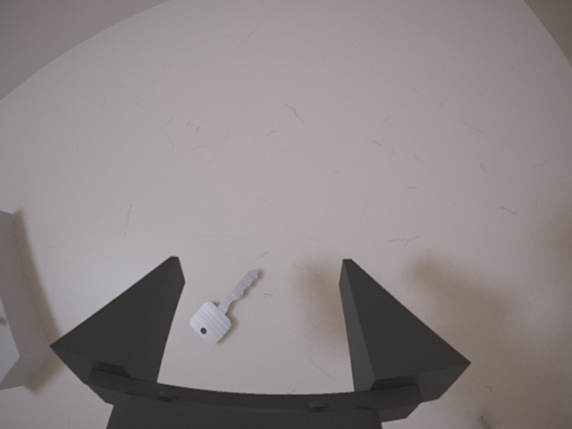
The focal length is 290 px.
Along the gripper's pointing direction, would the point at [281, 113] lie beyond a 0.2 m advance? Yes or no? no
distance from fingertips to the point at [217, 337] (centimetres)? 6.5
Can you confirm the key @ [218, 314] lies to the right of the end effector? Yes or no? no
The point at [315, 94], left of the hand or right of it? right
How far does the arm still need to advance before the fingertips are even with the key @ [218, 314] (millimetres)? 18
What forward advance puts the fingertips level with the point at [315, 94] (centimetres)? 10.8
